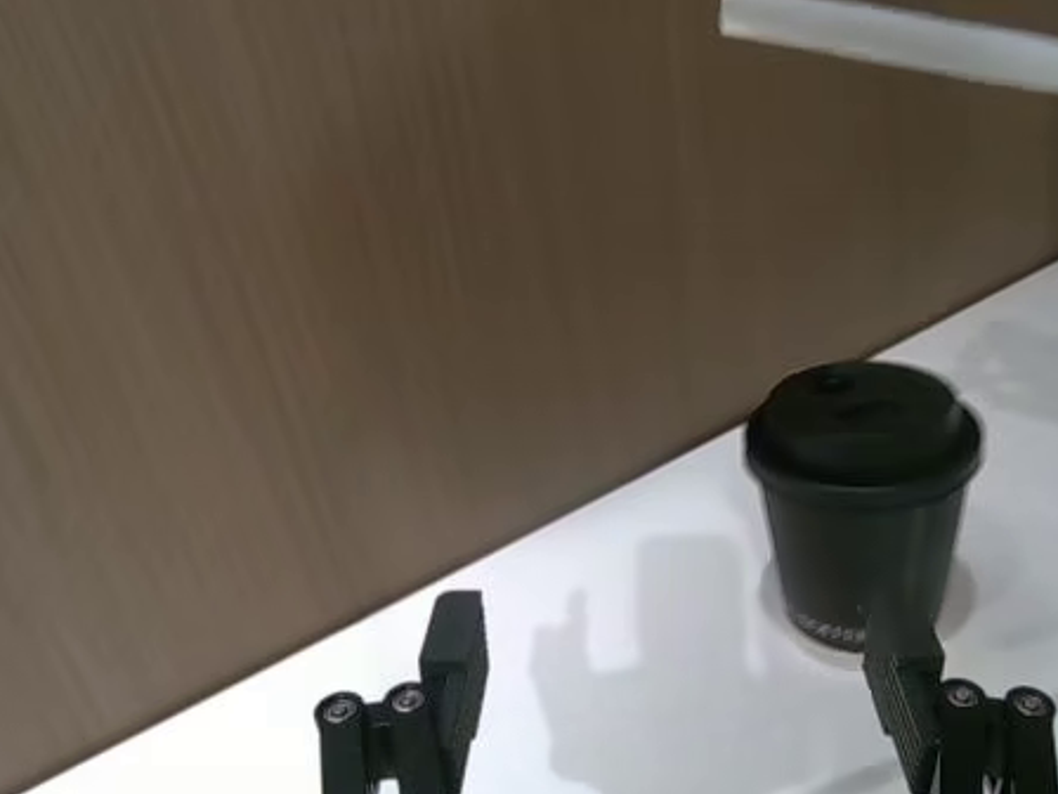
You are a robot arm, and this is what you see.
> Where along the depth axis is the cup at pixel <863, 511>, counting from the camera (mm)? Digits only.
314
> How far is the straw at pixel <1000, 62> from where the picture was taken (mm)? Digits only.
171
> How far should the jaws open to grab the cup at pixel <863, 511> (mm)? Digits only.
78
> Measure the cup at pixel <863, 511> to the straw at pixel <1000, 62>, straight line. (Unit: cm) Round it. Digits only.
17
